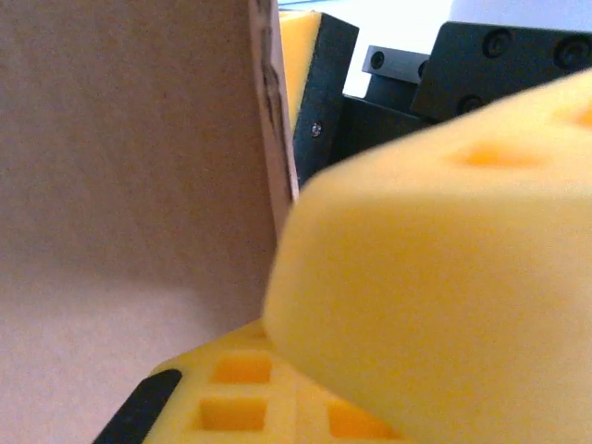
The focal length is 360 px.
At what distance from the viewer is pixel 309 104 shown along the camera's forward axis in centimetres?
11.1

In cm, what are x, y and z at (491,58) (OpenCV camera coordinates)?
(4.7, -3.8, 8.5)

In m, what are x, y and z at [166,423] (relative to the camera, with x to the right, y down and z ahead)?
(-0.018, 0.029, 0.051)

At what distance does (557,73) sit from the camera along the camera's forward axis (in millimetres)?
75

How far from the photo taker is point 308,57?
10.3cm

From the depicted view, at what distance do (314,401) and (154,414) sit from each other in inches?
0.94

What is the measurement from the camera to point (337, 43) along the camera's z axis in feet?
0.350

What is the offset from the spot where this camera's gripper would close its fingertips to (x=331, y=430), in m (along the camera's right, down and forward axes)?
(0.004, 0.000, -0.045)

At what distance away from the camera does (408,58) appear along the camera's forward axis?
113mm

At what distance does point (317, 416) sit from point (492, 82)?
8.2cm

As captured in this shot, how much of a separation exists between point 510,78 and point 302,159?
0.062 m

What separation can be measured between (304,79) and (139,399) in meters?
0.090

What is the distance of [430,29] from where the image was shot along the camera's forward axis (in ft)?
2.059

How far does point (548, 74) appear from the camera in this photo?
7.7 cm

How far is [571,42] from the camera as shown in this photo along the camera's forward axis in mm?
73

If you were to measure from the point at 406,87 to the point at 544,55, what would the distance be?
0.044m

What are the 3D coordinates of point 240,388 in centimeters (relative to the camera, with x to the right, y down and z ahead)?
(-0.9, 2.8, 5.9)

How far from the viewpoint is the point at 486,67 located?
0.282ft
